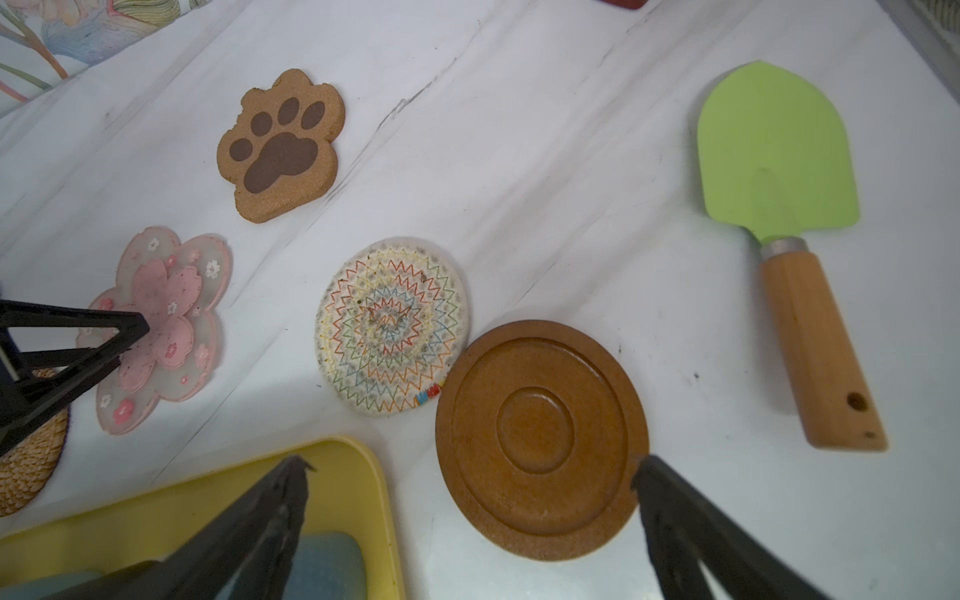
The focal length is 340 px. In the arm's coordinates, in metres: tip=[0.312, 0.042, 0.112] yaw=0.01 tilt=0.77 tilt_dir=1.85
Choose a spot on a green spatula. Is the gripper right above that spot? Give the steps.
Green spatula: at (774, 150)
Where the gripper would land: (506, 429)
Offset right in the image ≈ 0.151 m
Offset up in the image ≈ 0.137 m
Image right, in the arm's axes = (cos(yaw), sin(yaw)) = (cos(0.01), sin(0.01)) = (1.000, 0.010)
Image up, in the arm's axes = (-sin(yaw), cos(yaw)) = (-0.010, 1.000)
Move = offset right * image right + offset up * image up = 0.151 * (1.000, 0.010) + 0.137 * (-0.010, 1.000) = (0.150, 0.139) m
New position = tip + move = (0.312, 0.042) + (0.150, 0.139) = (0.462, 0.181) m
Distance to move = sqrt(0.150^2 + 0.139^2) = 0.205 m
Lined up (within 0.02 m)? 0.205 >= 0.02, so no
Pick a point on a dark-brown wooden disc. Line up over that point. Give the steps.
Dark-brown wooden disc: at (540, 436)
Where the gripper would land: (506, 429)
Offset right in the image ≈ 0.018 m
Offset up in the image ≈ -0.002 m
Image right, in the arm's axes = (cos(yaw), sin(yaw)) = (cos(0.01), sin(0.01)) = (1.000, 0.010)
Image up, in the arm's axes = (-sin(yaw), cos(yaw)) = (-0.010, 1.000)
Move = offset right * image right + offset up * image up = 0.018 * (1.000, 0.010) + (-0.002) * (-0.010, 1.000) = (0.018, -0.002) m
New position = tip + move = (0.312, 0.042) + (0.018, -0.002) = (0.330, 0.040) m
Distance to move = sqrt(0.018^2 + (-0.002)^2) = 0.018 m
Already lined up (within 0.02 m)? 0.018 < 0.02, so yes
